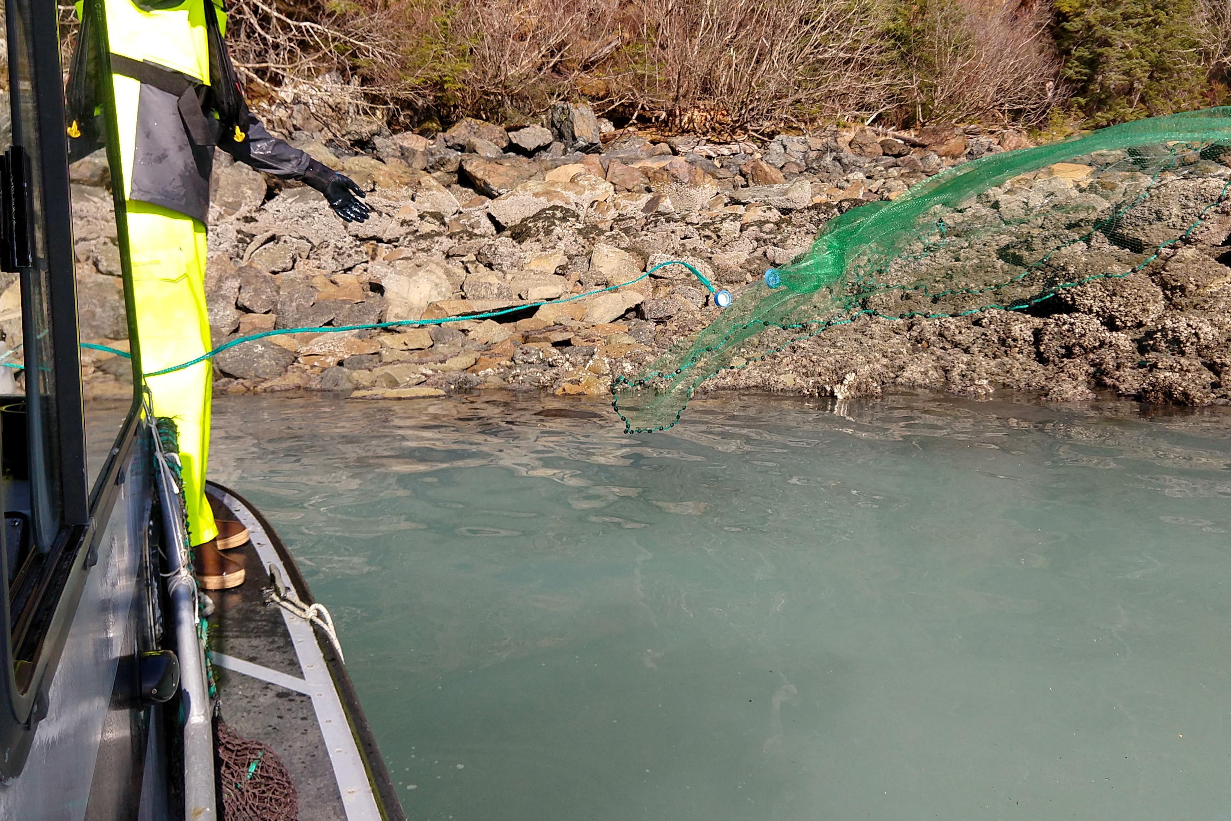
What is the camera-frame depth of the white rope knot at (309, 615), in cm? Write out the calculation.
Opposite edges: (263, 590), (343, 656)
Real span across the view ~ 31.7 cm
Span in pixels = sqrt((343 - 263)**2 + (656 - 590)**2) = 104 px
Focal length ~ 1060 px
Distance = focal length * real span / span in pixels = 1060 * 31.7 / 104 = 323.1 cm
